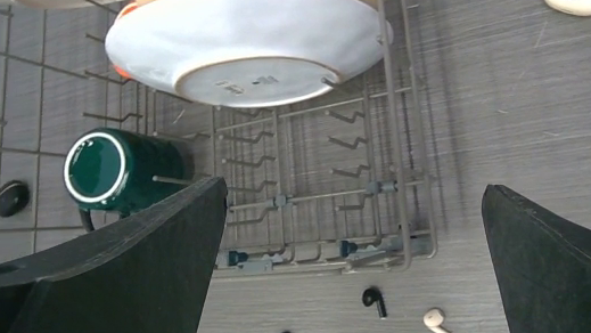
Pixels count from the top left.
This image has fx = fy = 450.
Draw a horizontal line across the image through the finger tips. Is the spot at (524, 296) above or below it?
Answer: Below.
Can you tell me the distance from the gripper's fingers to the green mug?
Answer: 36.9cm.
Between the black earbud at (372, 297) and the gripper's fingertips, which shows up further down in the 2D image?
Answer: The black earbud at (372, 297).
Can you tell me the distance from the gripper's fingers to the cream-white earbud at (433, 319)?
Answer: 30.4cm.
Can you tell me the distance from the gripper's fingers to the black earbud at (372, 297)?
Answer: 31.4cm.
